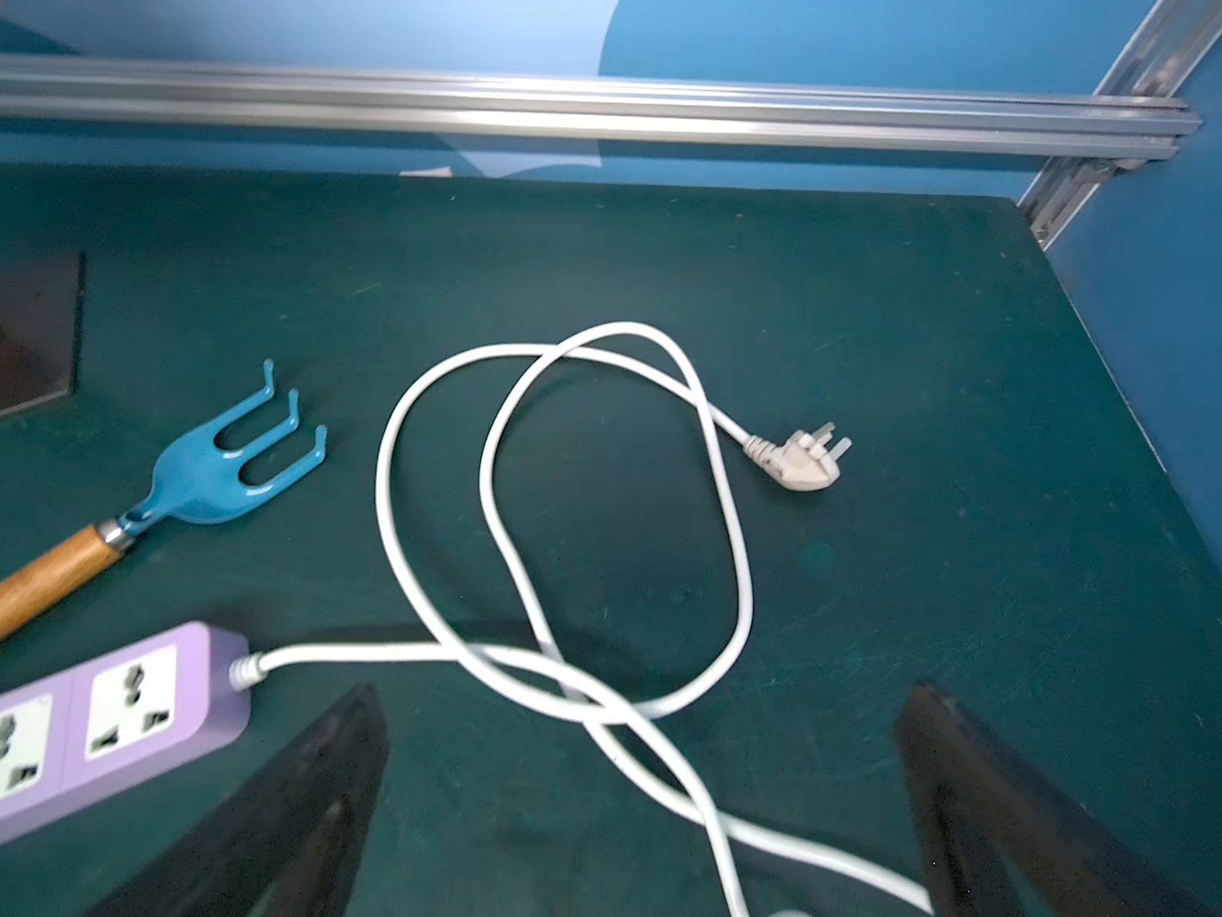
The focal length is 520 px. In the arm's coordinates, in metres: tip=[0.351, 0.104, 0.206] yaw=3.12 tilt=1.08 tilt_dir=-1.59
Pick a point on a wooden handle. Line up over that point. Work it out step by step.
Wooden handle: pixel (10, 607)
Where the gripper would land: (632, 781)
Offset right in the image ≈ -0.320 m
Offset up in the image ≈ 0.065 m
Image right, in the arm's axes = (cos(yaw), sin(yaw)) = (cos(3.12), sin(3.12)) = (-1.000, 0.022)
Image up, in the arm's axes = (-sin(yaw), cos(yaw)) = (-0.022, -1.000)
Move = offset right × image right + offset up × image up = -0.320 × (-1.000, 0.022) + 0.065 × (-0.022, -1.000) = (0.319, -0.072) m
New position = tip + move = (0.351, 0.104) + (0.319, -0.072) = (0.670, 0.032) m
Distance to move = √(0.319² + (-0.072)²) = 0.327 m
Lined up before moving (within 0.02 m)? 0.327 ≥ 0.02, so no
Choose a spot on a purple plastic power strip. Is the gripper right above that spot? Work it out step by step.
Purple plastic power strip: pixel (10, 811)
Where the gripper would land: (632, 781)
Offset right in the image ≈ -0.260 m
Offset up in the image ≈ -0.014 m
Image right, in the arm's axes = (cos(yaw), sin(yaw)) = (cos(3.12), sin(3.12)) = (-1.000, 0.022)
Image up, in the arm's axes = (-sin(yaw), cos(yaw)) = (-0.022, -1.000)
Move = offset right × image right + offset up × image up = -0.260 × (-1.000, 0.022) + (-0.014) × (-0.022, -1.000) = (0.260, 0.008) m
New position = tip + move = (0.351, 0.104) + (0.260, 0.008) = (0.611, 0.112) m
Distance to move = √(0.260² + 0.008²) = 0.260 m
Lined up (within 0.02 m)? 0.260 ≥ 0.02, so no
